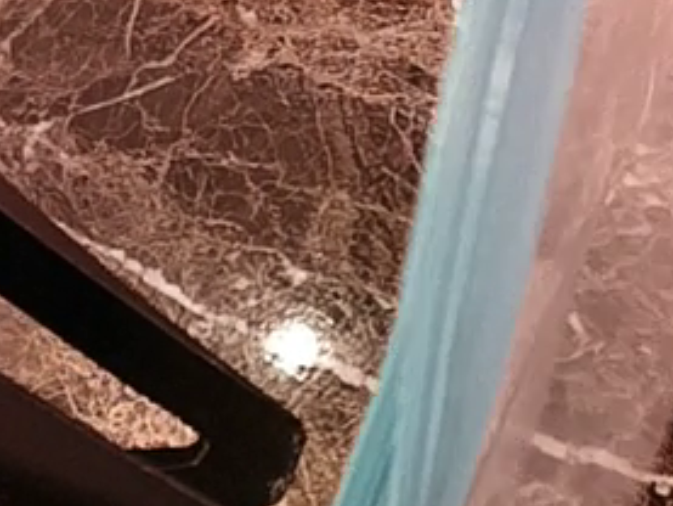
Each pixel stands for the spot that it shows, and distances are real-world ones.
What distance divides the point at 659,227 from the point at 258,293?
138mm

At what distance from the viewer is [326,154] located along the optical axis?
30.2cm

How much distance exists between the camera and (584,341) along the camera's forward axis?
0.254 meters

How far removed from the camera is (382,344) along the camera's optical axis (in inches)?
10.53

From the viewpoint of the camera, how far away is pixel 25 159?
33.2 cm

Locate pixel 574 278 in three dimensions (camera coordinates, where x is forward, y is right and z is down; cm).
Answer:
(26.4, 7.7, 0.7)

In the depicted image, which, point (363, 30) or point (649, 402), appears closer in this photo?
point (649, 402)

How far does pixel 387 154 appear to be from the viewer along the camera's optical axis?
297 mm

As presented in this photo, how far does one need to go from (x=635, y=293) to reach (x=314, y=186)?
11.7 centimetres

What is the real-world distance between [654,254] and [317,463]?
13.0 cm

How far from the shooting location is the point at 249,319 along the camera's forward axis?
0.280 m

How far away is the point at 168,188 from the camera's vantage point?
0.309m

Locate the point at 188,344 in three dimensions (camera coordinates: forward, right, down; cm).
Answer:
(11.4, -2.1, 1.3)

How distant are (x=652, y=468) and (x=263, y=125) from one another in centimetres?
18.4

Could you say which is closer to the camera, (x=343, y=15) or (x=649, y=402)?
(x=649, y=402)

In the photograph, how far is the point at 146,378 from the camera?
11.3 cm

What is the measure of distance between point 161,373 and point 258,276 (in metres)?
0.173

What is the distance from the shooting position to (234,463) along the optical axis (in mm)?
120

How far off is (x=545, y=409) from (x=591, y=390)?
0.62 inches

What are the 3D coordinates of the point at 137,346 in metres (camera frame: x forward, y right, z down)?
(0.112, -0.027, 0.013)
